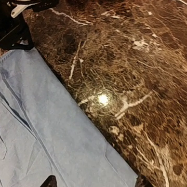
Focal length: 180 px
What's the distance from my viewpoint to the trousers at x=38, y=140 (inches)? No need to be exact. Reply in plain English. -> From the lens, the trousers at x=38, y=140 is about 11 inches away.
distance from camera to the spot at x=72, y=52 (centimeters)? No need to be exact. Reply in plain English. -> The distance from the camera to the spot at x=72, y=52 is 34 centimeters.
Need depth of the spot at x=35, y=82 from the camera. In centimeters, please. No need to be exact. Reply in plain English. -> Measured from the camera, the spot at x=35, y=82 is 32 centimeters away.
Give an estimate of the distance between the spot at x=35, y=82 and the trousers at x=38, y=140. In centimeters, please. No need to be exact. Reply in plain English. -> The distance of the spot at x=35, y=82 from the trousers at x=38, y=140 is about 11 centimeters.
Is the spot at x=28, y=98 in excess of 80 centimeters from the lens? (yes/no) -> no
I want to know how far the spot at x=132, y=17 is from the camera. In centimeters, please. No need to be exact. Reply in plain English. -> From where the picture was taken, the spot at x=132, y=17 is about 34 centimeters away.
